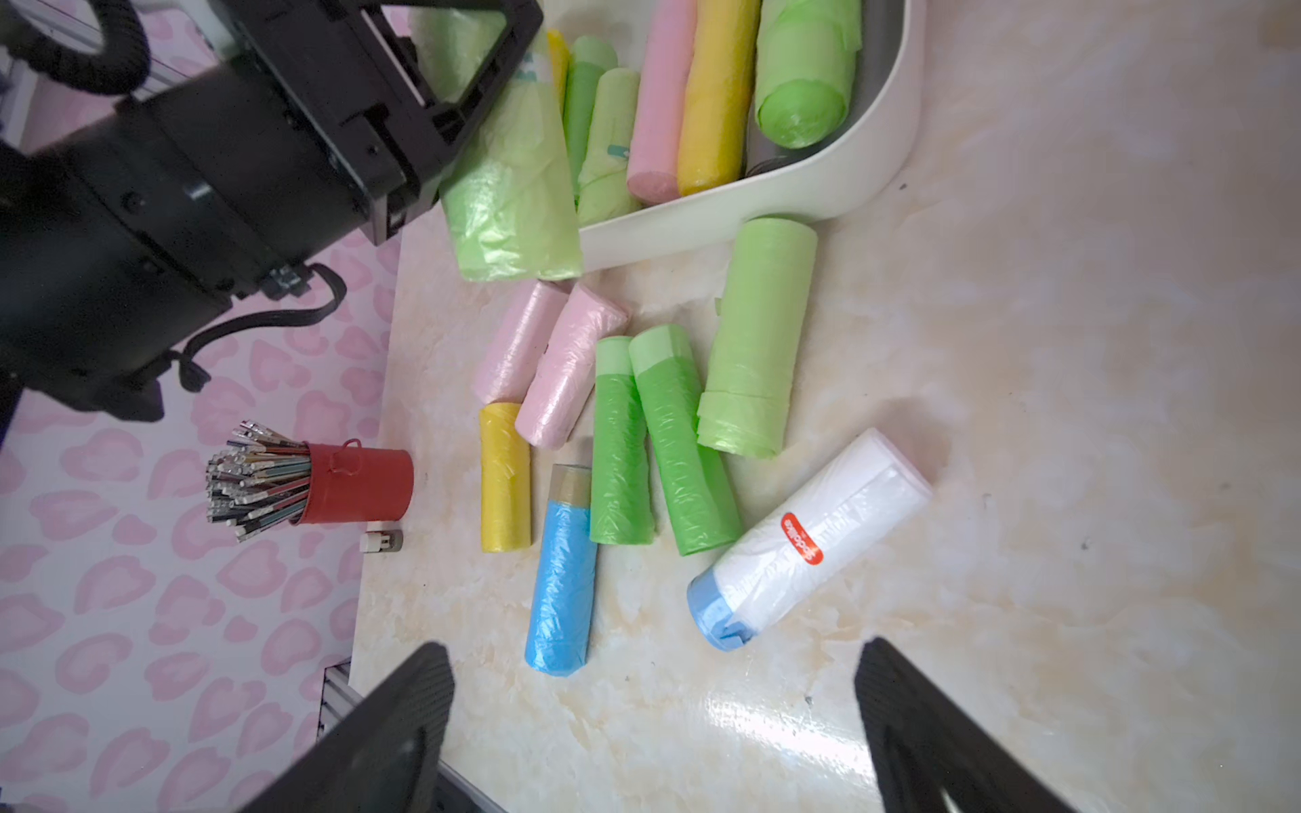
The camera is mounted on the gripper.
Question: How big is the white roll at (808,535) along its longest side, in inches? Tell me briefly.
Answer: 5.7 in.

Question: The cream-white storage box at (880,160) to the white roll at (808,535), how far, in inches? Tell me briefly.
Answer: Straight line: 7.5 in.

